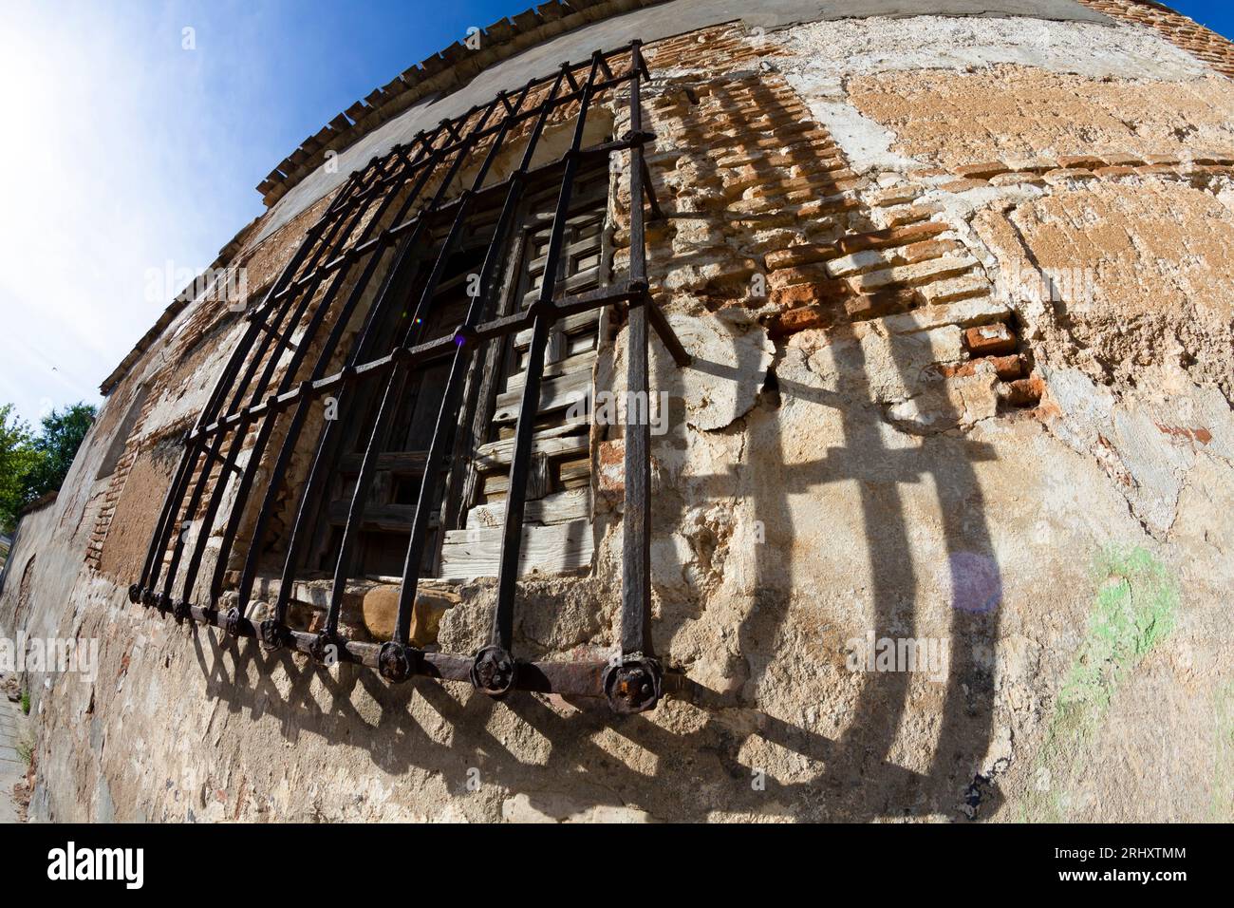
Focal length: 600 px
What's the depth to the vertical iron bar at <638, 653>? approximately 119.5 centimeters
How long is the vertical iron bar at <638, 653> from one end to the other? approximately 140.0 centimeters
